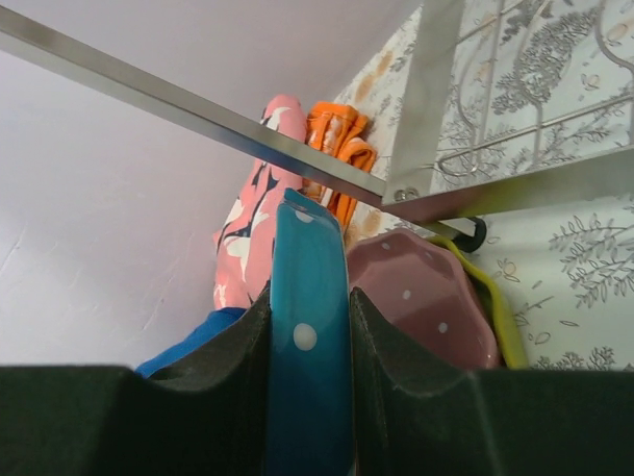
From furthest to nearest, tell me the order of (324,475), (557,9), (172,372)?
(557,9)
(324,475)
(172,372)

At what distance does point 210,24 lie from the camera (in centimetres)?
53.8

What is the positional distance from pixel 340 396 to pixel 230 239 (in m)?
0.42

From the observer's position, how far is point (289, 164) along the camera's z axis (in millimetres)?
210

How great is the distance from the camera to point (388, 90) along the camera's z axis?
434 mm

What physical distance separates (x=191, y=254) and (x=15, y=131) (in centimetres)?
28.9

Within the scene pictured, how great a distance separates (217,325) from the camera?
417 mm

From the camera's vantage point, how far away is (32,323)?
0.51 metres

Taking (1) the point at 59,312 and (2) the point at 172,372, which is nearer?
(2) the point at 172,372

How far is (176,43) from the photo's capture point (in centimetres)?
57.4

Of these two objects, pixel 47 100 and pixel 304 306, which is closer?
pixel 304 306

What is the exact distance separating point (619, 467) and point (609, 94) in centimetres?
23.7

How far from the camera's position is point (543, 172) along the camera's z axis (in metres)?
0.14

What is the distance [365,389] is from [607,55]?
22.8cm

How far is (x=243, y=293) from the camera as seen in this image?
46.7cm

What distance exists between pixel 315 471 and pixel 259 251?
0.33 metres

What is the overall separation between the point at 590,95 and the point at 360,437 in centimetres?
22.0

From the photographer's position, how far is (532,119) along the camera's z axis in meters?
0.25

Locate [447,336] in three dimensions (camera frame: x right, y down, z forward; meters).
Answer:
(0.070, 0.053, 0.218)

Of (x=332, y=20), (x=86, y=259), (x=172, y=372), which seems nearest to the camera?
(x=172, y=372)

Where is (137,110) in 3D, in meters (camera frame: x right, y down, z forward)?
(-0.283, -0.201, 0.648)

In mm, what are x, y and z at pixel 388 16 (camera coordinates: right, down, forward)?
(84, -258, 478)

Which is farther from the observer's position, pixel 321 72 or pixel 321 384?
pixel 321 72
